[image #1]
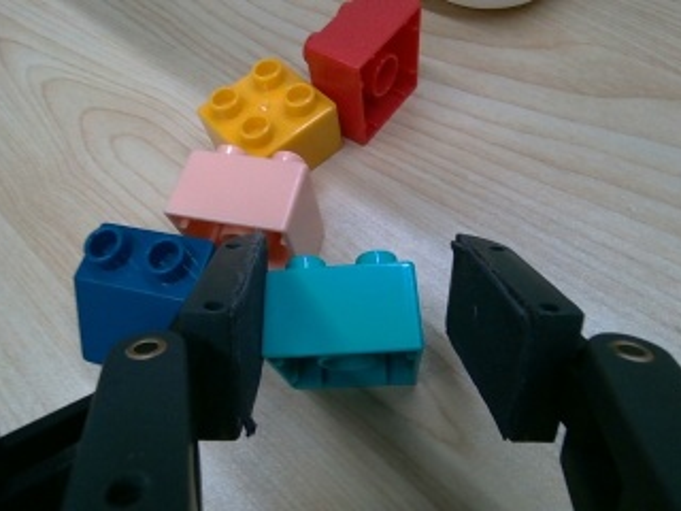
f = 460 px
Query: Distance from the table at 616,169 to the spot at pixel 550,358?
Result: Roughly 9.1 centimetres.
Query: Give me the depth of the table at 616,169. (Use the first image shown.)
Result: Its depth is about 13.7 centimetres.
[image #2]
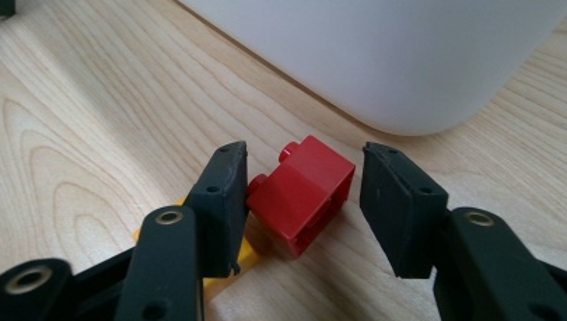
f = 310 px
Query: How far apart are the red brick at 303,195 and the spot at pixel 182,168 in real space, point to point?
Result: That's roughly 7.3 centimetres.
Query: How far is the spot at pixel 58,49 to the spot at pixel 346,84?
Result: My estimate is 18.6 centimetres.
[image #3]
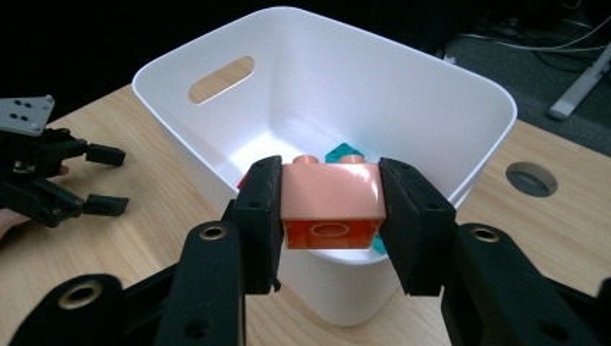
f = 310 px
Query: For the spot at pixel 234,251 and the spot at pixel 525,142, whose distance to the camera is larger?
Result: My answer is the spot at pixel 525,142.
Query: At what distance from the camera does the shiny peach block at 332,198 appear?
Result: Roughly 9.8 centimetres from the viewpoint.
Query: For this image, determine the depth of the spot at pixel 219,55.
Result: 31.3 centimetres.
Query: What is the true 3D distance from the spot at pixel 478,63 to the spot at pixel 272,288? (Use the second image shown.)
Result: Roughly 9.7 centimetres.
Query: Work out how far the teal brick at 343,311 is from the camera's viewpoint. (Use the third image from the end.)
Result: 8.6 centimetres or so.
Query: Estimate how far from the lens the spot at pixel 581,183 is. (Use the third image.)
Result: About 33.0 centimetres from the camera.
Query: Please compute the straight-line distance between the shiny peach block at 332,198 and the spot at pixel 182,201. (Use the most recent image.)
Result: Approximately 30.3 centimetres.
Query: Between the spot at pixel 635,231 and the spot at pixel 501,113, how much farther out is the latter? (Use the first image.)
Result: It's 2.3 centimetres farther away.
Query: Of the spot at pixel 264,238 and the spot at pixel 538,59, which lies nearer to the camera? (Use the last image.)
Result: The spot at pixel 264,238 is closer to the camera.
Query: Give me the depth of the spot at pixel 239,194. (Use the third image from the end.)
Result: The camera is 10.9 centimetres from the spot at pixel 239,194.
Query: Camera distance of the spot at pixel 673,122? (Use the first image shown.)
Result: It's 14.3 centimetres away.
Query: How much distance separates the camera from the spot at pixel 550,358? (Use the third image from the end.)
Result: That's 7.2 centimetres.
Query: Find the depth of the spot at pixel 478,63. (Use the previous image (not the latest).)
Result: It's roughly 8.1 centimetres from the lens.
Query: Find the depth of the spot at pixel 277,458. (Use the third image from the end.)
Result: The spot at pixel 277,458 sits about 11.1 centimetres away.
